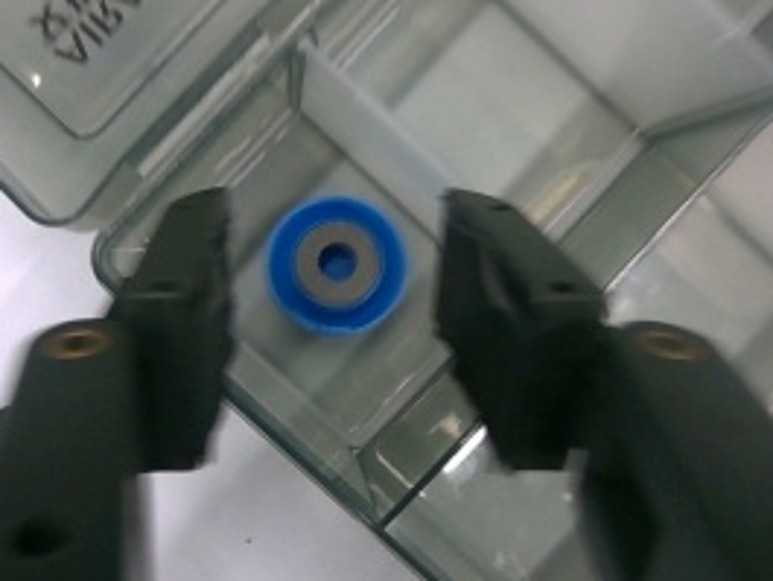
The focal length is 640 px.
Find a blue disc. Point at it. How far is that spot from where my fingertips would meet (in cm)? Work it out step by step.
Where the fingertips would meet: at (323, 241), depth ≈ 10.8 cm
Blue disc: at (333, 243), depth ≈ 12.9 cm
Forward = object depth - fingertip depth = 12.9 - 10.8 = 2.1 cm
Right of the fingertips ≈ 0.3 cm
Down from the fingertips ≈ 0.0 cm
Straight-line distance = √(forward² + right² + down²) = √(2.1² + 0.3² + 0.0²) = 2.1 cm
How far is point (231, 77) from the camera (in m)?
0.105
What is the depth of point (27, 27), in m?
0.126
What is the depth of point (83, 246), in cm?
14.1
